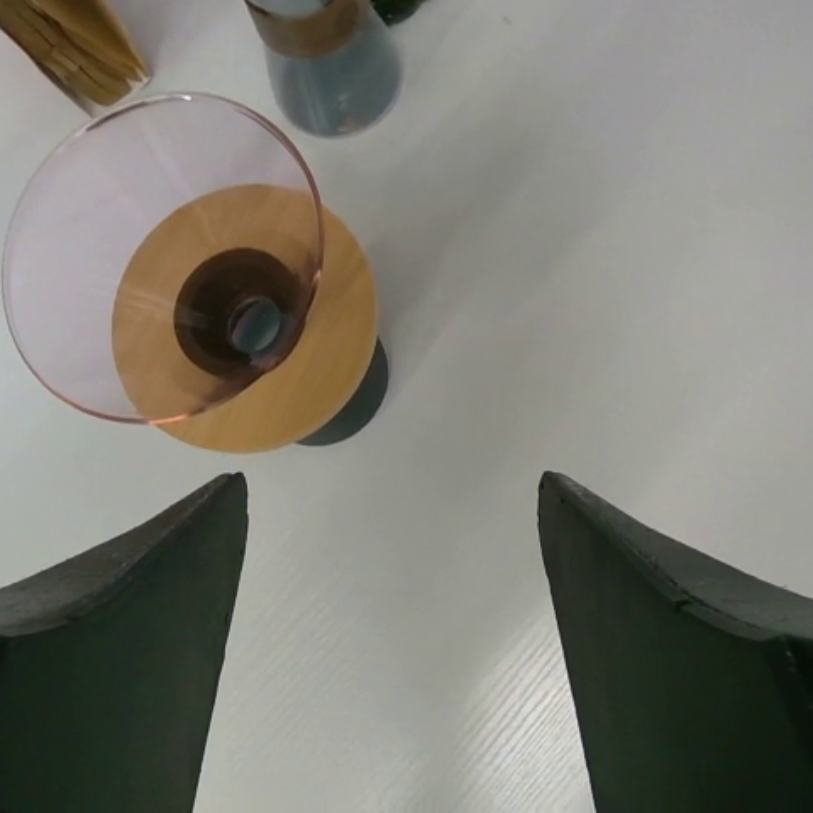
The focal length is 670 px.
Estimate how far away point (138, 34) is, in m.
0.488
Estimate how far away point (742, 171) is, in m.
0.405
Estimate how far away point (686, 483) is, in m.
0.382
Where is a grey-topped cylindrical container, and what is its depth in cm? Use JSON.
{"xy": [332, 58], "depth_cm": 38.4}
